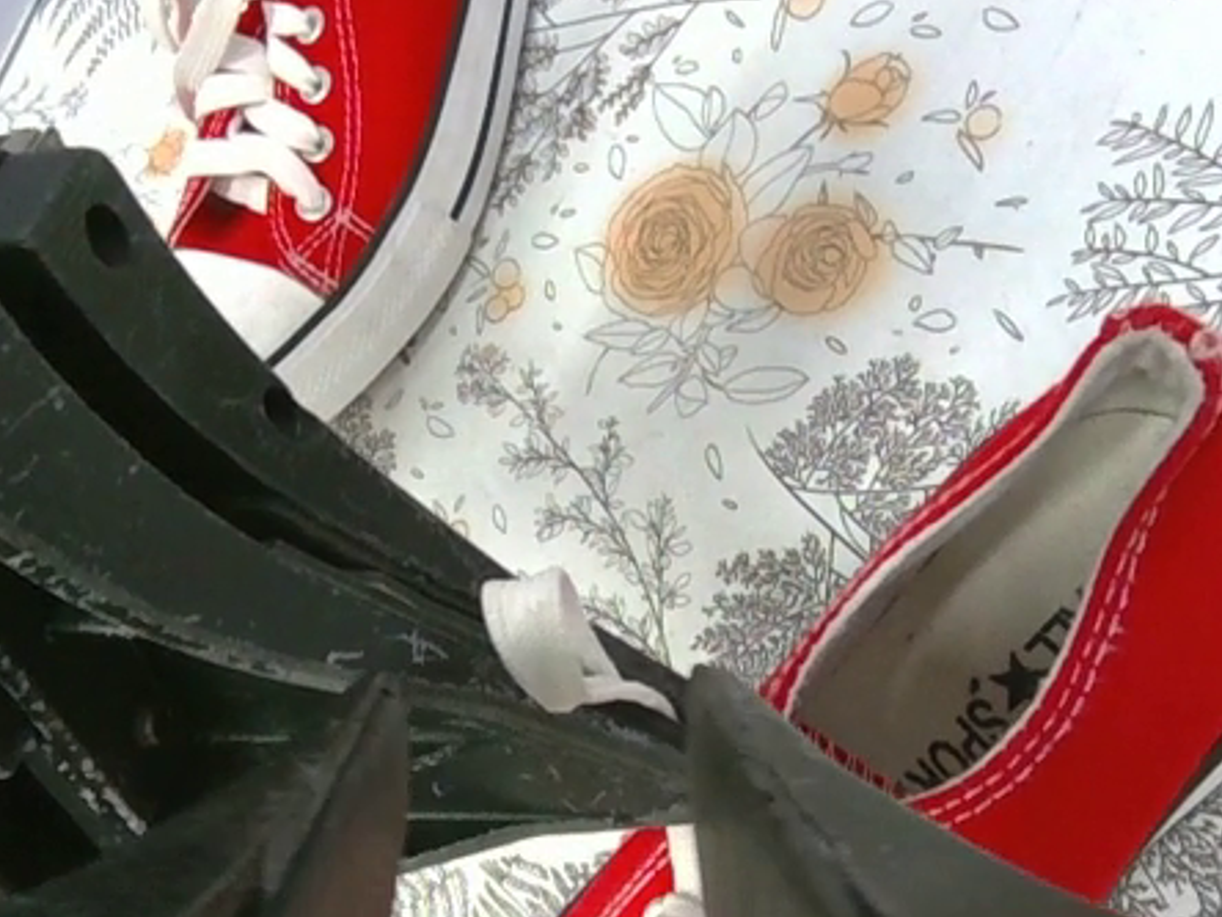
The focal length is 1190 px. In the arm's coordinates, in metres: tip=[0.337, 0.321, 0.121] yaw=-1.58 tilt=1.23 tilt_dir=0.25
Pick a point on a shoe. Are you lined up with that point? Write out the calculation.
Shoe: pixel (1060, 656)
Where the gripper would land, going straight down: (613, 708)
Error right in the image ≈ 0.050 m
Error up in the image ≈ 0.007 m
Image right, in the arm's axes = (cos(yaw), sin(yaw)) = (cos(-1.58), sin(-1.58)) = (-0.009, -1.000)
Image up, in the arm's axes = (-sin(yaw), cos(yaw)) = (1.000, -0.009)
Move = error right * image right + error up * image up = 0.050 * (-0.009, -1.000) + 0.007 * (1.000, -0.009) = (0.007, -0.050) m
New position = tip + move = (0.337, 0.321) + (0.007, -0.050) = (0.344, 0.271) m
Distance to move = sqrt(0.007^2 + (-0.050)^2) = 0.050 m
Lined up (within 0.02 m)? 0.050 >= 0.02, so no
